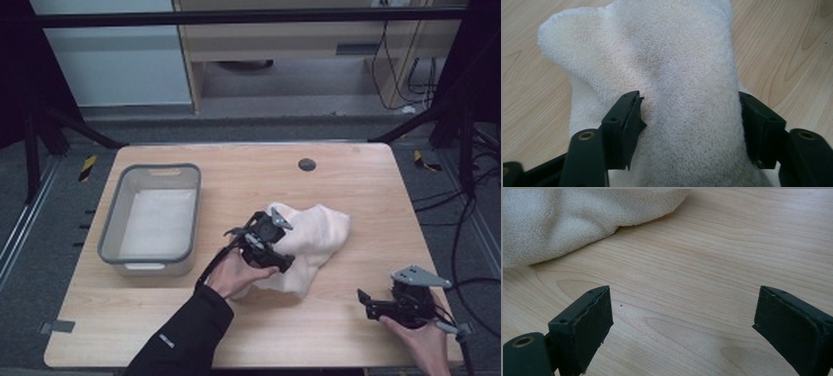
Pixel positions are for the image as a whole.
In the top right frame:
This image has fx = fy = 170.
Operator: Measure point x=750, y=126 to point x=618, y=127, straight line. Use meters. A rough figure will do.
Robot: Approximately 0.06 meters.
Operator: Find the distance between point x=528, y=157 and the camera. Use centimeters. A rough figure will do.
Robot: 17 centimeters, roughly.
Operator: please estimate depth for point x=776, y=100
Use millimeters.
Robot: Roughly 183 millimeters from the viewpoint.
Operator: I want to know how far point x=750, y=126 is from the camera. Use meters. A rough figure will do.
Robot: Point x=750, y=126 sits about 0.08 meters away.
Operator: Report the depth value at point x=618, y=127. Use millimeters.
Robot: The camera is 70 millimeters from point x=618, y=127.
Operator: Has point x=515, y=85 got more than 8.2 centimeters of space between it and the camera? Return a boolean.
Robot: True
